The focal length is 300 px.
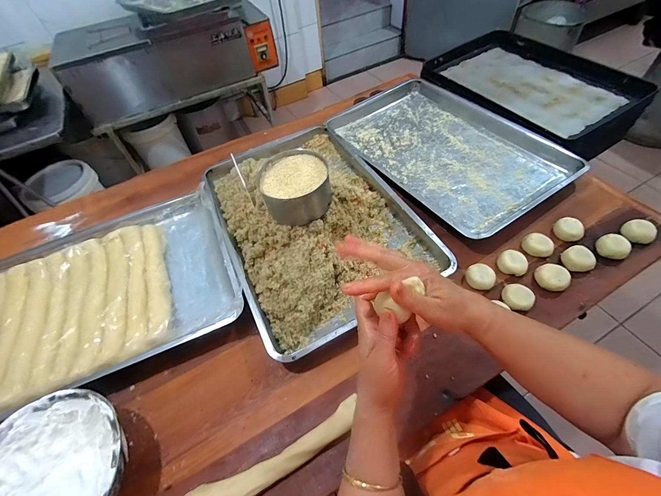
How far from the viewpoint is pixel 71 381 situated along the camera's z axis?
0.524 meters

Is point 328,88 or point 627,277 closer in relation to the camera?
point 627,277

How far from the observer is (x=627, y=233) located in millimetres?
614

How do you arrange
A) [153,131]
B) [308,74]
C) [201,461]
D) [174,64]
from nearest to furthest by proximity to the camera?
[201,461], [174,64], [153,131], [308,74]

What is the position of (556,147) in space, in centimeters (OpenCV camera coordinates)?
(55.7, -24.9, 74.5)

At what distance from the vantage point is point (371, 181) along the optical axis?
2.461ft

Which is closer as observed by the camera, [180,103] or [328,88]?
[180,103]

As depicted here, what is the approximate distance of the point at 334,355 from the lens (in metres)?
0.549

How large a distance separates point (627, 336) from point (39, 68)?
260.3cm

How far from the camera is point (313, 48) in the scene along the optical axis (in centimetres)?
225.0

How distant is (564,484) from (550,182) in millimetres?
693

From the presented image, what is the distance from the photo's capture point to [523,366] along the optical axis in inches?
13.27

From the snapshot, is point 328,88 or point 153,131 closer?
point 153,131

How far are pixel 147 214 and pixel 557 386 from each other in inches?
33.79

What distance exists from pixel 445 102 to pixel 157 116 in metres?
1.425

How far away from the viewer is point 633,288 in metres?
1.182

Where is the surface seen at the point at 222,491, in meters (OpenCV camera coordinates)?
(-0.151, 0.341, 0.421)

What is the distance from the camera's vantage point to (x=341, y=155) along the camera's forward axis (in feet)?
2.802

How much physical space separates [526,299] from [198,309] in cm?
62.0

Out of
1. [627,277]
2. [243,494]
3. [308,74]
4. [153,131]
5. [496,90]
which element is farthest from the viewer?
[308,74]

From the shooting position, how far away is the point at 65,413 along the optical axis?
1.553 feet

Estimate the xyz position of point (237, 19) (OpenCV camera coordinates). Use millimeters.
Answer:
(-449, -1094, 1440)

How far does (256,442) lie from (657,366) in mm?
1368
